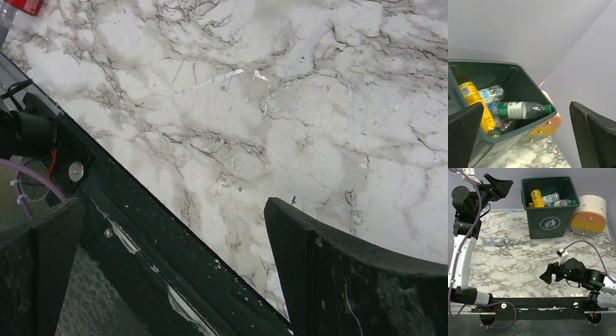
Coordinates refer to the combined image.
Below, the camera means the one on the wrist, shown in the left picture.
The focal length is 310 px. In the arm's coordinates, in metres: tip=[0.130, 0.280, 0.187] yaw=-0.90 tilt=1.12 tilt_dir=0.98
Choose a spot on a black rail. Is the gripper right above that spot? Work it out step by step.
Black rail: pixel (166, 235)
Spot straight below the gripper: (275, 207)
Gap right in the image: about -0.126 m
Gap up in the image: about -0.030 m
Image right, in the arm's axes = (cos(yaw), sin(yaw)) = (cos(-0.90), sin(-0.90)) = (0.622, -0.783)
Image up, in the arm's axes = (-sin(yaw), cos(yaw)) = (0.783, 0.622)
Move = gap right * image right + gap up * image up = -0.126 * (0.622, -0.783) + (-0.030) * (0.783, 0.622) = (-0.102, 0.080) m
Goal = tip + move = (0.130, 0.280) + (-0.102, 0.080) = (0.028, 0.360) m
Length of the move = sqrt((-0.102)^2 + 0.080^2) = 0.130 m
Lined up (within 0.02 m)? 0.130 >= 0.02, so no
